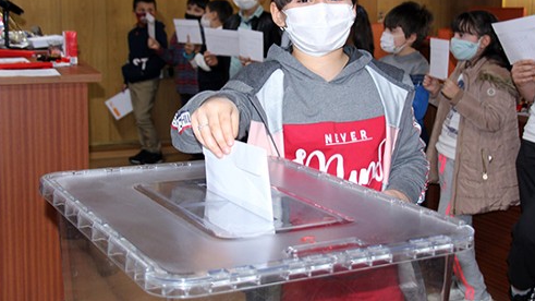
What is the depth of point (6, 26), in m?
4.79
